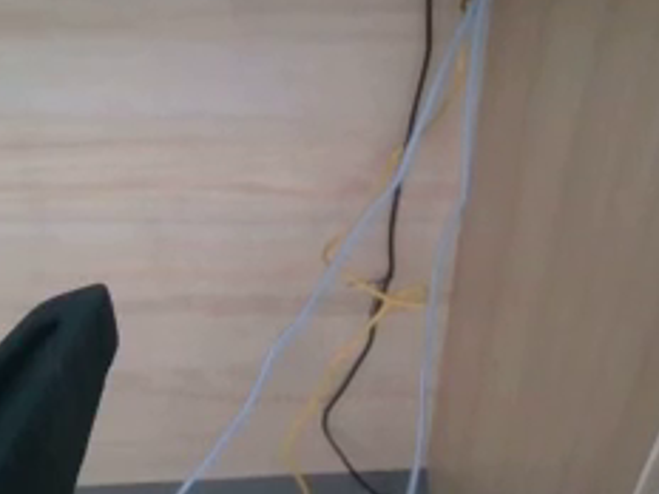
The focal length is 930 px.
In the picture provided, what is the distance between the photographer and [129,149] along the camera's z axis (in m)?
0.89

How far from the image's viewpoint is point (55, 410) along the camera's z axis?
0.363ft

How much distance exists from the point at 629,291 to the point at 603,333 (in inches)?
1.72

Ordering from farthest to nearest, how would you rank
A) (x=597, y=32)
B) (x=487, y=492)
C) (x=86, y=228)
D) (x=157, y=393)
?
(x=157, y=393) > (x=86, y=228) > (x=487, y=492) > (x=597, y=32)

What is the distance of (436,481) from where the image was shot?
112.3 cm

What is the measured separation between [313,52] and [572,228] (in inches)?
12.92

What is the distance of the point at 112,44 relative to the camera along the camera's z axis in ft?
2.70

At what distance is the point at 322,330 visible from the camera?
1.04 m

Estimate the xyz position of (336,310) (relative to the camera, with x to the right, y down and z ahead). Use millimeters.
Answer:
(5, 74, 1017)

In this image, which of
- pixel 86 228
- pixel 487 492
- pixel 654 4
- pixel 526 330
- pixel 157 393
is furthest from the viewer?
pixel 157 393

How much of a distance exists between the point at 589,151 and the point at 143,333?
0.62 meters

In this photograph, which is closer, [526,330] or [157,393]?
[526,330]

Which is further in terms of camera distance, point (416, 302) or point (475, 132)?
point (416, 302)

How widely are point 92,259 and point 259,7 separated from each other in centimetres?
32.4

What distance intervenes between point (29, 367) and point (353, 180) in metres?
0.81

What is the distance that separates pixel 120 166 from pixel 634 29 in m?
0.54

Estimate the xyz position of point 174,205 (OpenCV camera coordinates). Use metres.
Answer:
(-0.150, -0.035, 0.929)

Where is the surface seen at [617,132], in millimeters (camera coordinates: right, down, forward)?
(156, -61, 515)

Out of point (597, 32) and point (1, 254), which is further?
point (1, 254)

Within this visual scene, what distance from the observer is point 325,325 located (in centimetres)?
102.9

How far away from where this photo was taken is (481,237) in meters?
0.85

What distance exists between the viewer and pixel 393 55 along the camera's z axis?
0.83m

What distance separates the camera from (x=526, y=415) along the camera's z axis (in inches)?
27.78
